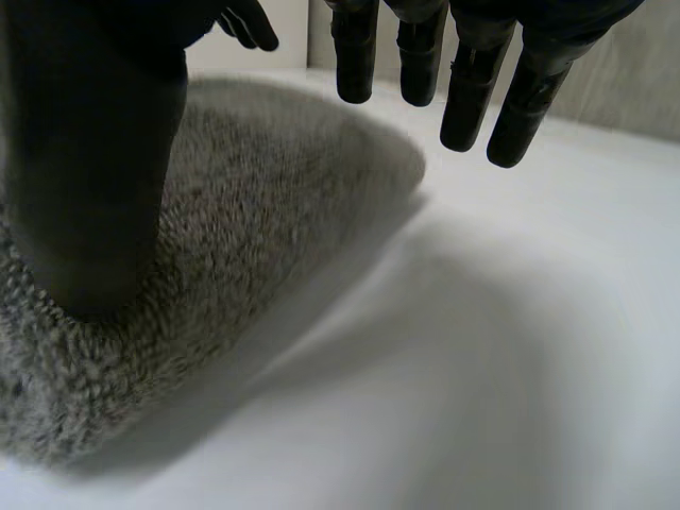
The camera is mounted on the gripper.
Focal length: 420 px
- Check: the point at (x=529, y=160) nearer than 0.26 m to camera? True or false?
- False.
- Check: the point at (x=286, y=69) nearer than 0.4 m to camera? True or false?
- False.
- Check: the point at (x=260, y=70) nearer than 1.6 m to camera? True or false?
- True.
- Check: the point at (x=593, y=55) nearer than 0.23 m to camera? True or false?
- False.
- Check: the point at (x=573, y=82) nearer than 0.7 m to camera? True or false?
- True.
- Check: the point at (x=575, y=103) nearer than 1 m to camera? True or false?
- True.
